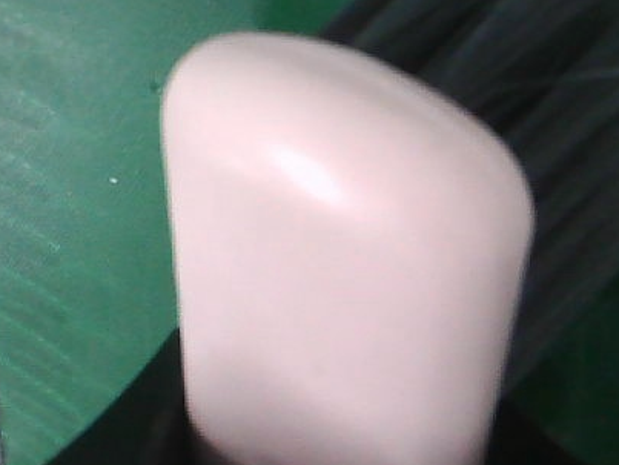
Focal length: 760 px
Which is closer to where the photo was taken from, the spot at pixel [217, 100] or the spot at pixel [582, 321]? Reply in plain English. The spot at pixel [217, 100], by the look of it.
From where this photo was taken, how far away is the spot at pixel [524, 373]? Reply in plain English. That's 140 mm.
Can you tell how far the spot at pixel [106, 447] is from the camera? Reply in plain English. 86 mm, roughly.
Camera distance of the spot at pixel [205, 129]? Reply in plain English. The spot at pixel [205, 129] sits about 76 mm away.
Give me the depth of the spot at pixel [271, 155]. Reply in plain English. Its depth is about 72 mm.
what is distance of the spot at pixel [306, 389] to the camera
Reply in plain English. I'd say 82 mm.
